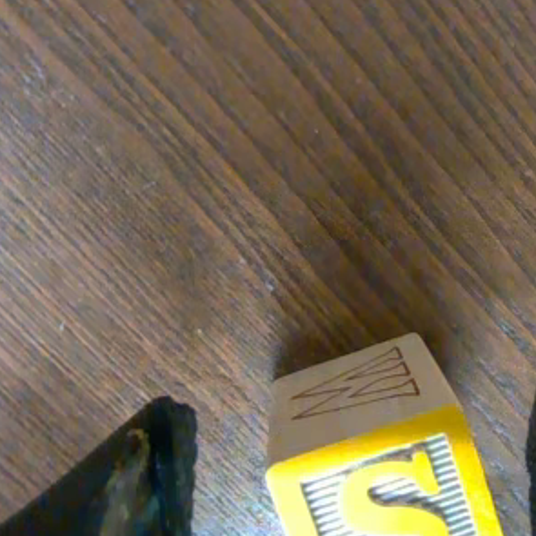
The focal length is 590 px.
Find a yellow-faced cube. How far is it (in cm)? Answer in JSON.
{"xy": [373, 464], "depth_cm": 8.4}
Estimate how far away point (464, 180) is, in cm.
11.1
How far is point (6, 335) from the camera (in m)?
0.110
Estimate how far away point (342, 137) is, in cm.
10.9
